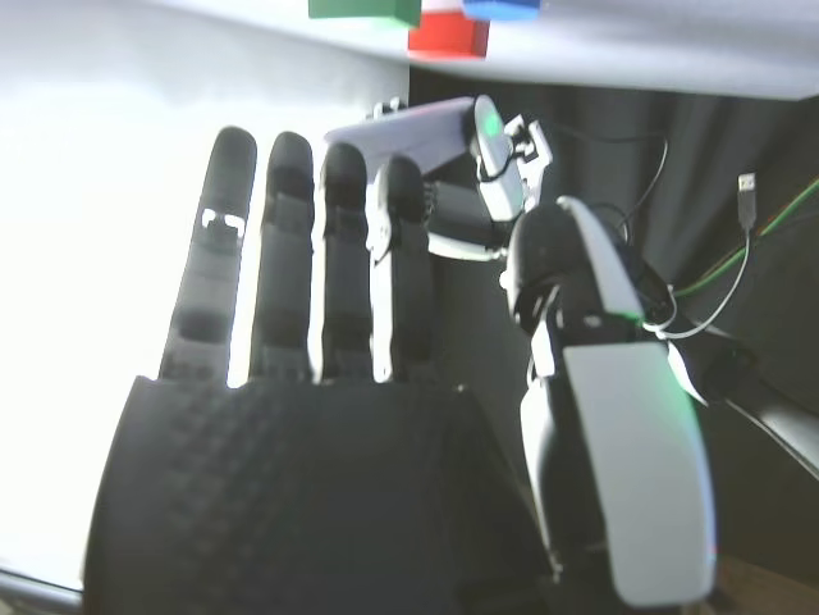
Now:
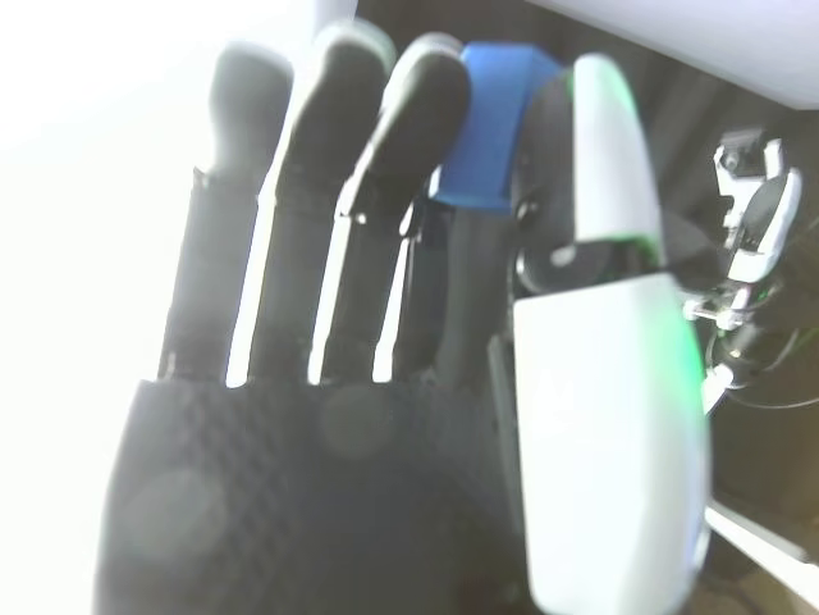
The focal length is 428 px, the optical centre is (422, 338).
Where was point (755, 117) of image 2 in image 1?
[758, 113]
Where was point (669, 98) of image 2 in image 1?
[675, 117]
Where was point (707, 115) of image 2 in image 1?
[713, 123]
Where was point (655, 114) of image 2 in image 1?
[667, 134]
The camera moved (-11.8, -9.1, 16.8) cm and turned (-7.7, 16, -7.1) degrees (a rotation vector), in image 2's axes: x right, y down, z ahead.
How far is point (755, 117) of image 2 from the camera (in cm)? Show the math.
Same point in image 1: (758, 113)
Lens distortion: too large to triangulate
Depth by eye ~ 73.2 cm
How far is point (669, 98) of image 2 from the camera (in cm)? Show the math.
Same point in image 1: (675, 117)
Lens distortion: small
With the camera's turn undone = (675, 117) rotated by (7.7, -16, 7.1) degrees = (572, 97)
Parallax in x = 572 - 669 = -97 px
Pixels from centre = 572 - 422 = 150 px
Depth = (focal length * move right - pixels from centre * move ahead) / parallax = (428 * (-11.8) - 150 * 16.8) / (-97) = (-5050.4 - 2520) / (-97) = -7570.4 / (-97) = 78.0 cm
